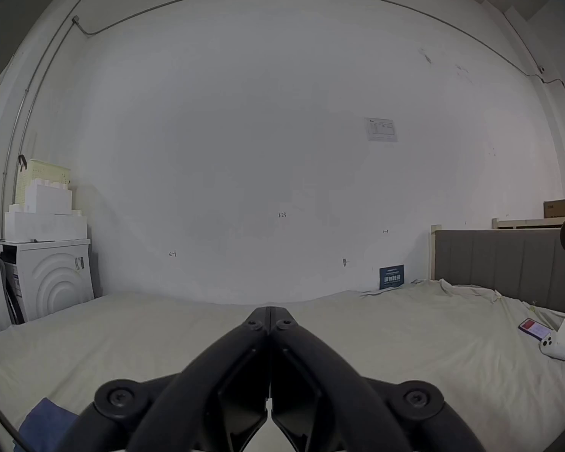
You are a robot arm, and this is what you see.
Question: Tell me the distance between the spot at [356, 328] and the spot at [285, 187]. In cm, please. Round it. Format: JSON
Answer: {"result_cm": 79}

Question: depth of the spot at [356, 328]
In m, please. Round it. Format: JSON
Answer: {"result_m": 0.70}

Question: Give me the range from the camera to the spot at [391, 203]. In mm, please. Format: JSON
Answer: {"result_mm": 1188}

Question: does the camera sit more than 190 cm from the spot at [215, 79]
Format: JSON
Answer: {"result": false}

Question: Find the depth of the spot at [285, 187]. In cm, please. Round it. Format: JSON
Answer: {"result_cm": 116}

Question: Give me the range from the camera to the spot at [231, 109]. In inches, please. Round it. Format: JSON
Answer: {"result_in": 45}

